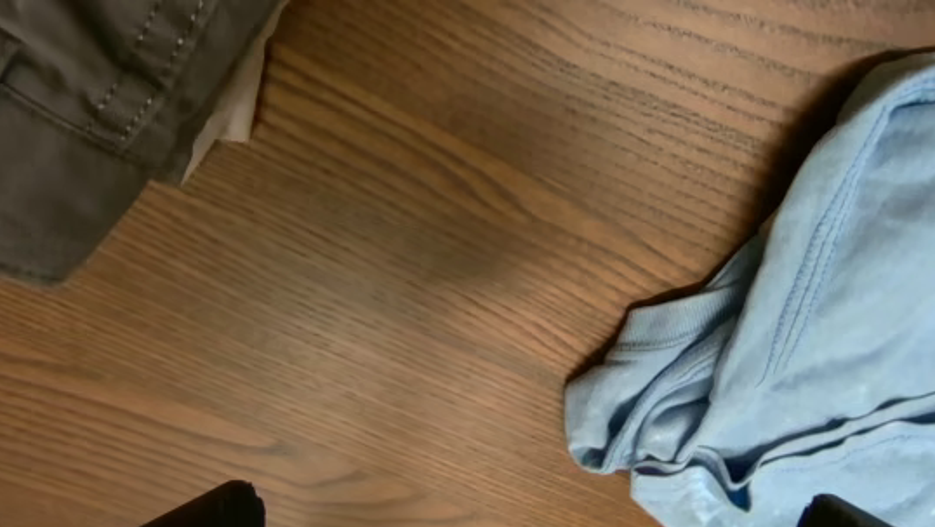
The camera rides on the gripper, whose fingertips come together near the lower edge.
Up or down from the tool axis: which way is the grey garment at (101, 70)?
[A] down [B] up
B
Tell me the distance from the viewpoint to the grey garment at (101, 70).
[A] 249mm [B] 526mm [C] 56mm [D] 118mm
D
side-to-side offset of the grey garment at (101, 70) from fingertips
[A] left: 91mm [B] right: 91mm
A
